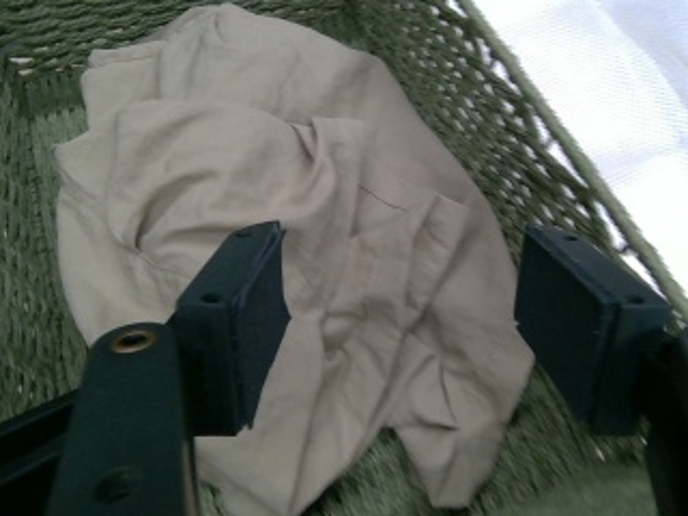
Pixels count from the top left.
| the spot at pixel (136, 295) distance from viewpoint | 231 mm |
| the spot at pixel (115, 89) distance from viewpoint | 309 mm |
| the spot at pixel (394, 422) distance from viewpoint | 232 mm |
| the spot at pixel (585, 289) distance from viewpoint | 78 mm |
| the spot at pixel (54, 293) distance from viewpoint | 284 mm |
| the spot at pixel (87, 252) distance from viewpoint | 256 mm |
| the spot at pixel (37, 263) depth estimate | 278 mm |
